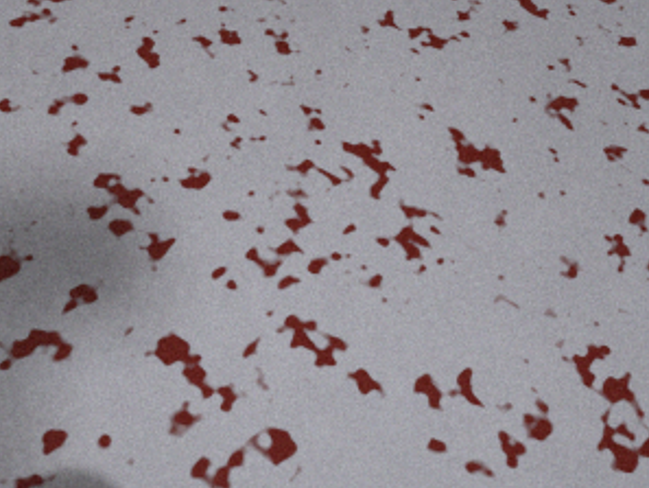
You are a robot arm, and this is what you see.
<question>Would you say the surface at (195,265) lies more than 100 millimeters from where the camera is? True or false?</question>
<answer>true</answer>
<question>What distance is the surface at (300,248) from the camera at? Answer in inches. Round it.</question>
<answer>roughly 8 inches</answer>
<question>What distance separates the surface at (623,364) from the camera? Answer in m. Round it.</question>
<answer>roughly 0.19 meters</answer>
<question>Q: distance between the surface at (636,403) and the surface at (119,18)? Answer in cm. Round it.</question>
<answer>roughly 20 centimeters</answer>
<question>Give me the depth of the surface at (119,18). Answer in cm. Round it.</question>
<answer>roughly 23 centimeters</answer>
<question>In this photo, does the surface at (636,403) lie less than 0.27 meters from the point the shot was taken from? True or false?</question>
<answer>true</answer>
